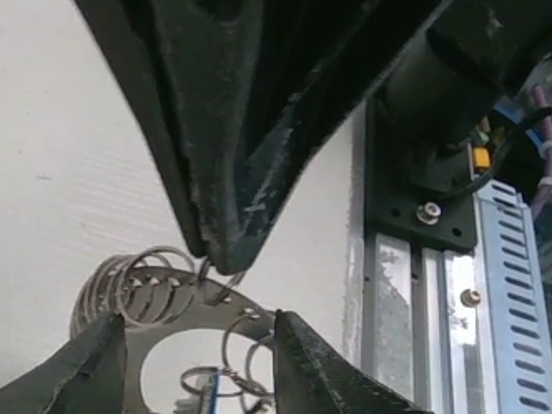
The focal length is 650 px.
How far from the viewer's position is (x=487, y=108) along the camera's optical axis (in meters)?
0.403

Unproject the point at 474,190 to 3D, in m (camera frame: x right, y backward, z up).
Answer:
(0.117, -0.404, 0.009)

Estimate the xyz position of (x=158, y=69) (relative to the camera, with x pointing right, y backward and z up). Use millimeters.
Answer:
(-18, -102, 21)

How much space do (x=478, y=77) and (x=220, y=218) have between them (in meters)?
0.293

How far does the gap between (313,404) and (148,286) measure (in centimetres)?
8.8

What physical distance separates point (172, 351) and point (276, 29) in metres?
0.215

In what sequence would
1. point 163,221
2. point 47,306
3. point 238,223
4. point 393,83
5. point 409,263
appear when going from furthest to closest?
point 393,83
point 409,263
point 163,221
point 47,306
point 238,223

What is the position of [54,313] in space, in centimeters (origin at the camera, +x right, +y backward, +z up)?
(-10.1, -28.4, -4.8)

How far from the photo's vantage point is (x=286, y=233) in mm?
361

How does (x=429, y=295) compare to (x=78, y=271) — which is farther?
(x=429, y=295)

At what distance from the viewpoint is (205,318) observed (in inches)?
6.68

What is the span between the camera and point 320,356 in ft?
0.373

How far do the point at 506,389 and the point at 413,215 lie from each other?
0.109 metres

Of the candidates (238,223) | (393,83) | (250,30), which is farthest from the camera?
(393,83)

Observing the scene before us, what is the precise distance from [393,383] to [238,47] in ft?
0.906

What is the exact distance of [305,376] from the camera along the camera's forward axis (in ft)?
0.341

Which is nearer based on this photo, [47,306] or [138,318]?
[138,318]

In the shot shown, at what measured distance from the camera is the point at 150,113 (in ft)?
0.364

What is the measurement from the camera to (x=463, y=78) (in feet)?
1.257

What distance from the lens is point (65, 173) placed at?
33.1cm

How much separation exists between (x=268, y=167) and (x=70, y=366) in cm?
5.5

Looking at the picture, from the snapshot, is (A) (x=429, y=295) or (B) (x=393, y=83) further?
(B) (x=393, y=83)

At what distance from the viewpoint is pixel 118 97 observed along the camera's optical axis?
37.5 centimetres
